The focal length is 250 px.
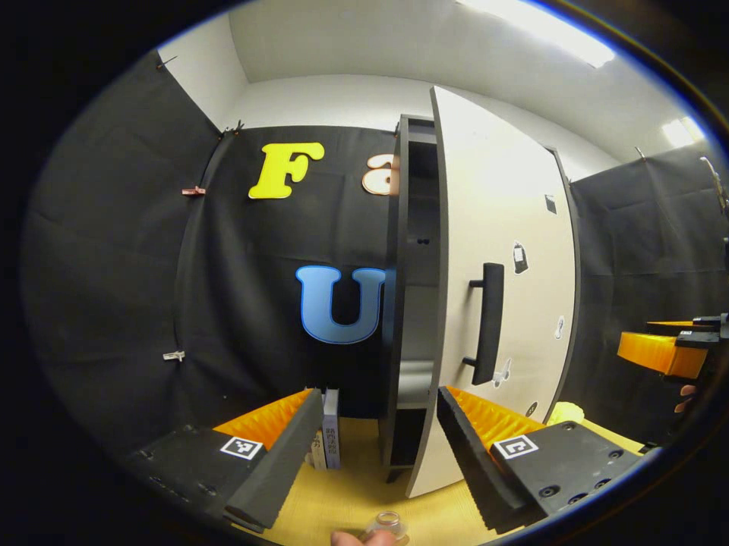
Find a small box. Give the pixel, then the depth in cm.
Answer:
(329,438), 43.9 cm

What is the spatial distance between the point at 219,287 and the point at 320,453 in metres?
0.710

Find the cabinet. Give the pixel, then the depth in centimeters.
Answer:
(418, 250), 66.1 centimeters

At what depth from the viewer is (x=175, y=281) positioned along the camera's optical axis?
69.7 cm

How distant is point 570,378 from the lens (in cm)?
73.7

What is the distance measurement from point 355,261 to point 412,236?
246 millimetres

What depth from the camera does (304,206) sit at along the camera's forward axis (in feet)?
2.748

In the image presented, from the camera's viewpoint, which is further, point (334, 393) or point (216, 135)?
point (216, 135)

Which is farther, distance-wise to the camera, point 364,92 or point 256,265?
point 364,92

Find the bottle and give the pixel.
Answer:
[386,522]

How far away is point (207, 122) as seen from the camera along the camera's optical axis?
2.214 feet

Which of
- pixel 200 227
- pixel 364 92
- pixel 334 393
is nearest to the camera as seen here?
pixel 334 393

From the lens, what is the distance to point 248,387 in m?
0.781

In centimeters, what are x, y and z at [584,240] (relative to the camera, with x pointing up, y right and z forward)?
(18.5, 102.9, 78.4)

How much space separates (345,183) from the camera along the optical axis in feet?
2.818

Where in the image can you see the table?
[342, 500]

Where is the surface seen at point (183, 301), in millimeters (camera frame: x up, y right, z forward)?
(-115, -673, 712)

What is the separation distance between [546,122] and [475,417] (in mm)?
1832

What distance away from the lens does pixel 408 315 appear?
646mm

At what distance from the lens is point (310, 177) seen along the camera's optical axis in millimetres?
848

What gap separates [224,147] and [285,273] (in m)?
0.719
